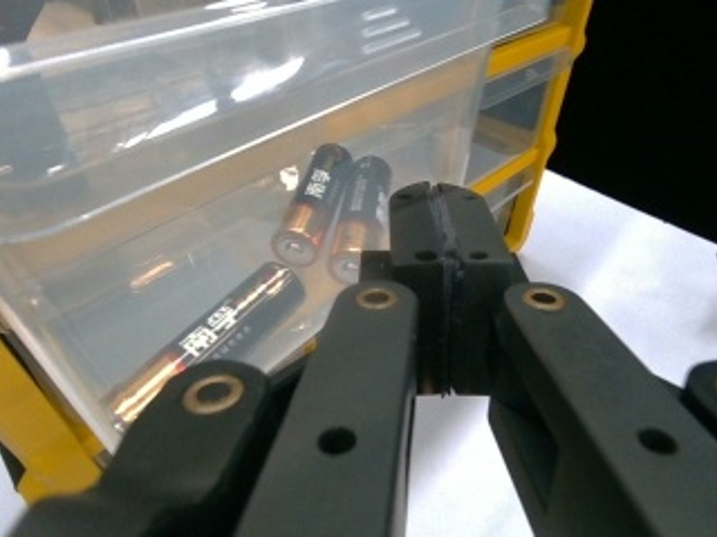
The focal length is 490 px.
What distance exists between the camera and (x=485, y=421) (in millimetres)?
339

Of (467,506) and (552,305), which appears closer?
(552,305)

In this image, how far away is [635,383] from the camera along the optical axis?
6.0 cm

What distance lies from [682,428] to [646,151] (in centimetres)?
97.1

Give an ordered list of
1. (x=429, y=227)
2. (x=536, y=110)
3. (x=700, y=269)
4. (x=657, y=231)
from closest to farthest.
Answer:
(x=429, y=227) < (x=536, y=110) < (x=700, y=269) < (x=657, y=231)

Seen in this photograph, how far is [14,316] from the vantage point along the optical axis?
0.514 feet

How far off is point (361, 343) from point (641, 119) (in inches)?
37.94

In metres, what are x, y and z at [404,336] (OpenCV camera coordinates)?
(0.007, 0.010, 0.073)

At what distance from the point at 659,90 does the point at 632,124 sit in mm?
71

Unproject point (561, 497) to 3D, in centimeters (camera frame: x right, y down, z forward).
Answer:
(2.7, 3.0, 6.1)

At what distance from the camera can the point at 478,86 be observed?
10.94 inches

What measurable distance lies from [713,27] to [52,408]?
0.957m

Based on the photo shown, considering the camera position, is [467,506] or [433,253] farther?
[467,506]

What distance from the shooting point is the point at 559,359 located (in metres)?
0.065

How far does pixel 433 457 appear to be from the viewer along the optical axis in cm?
32.1

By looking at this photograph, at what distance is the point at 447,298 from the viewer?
3.68 inches

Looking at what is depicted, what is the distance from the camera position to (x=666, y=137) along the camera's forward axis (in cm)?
82.0

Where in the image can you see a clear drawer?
(207, 146)
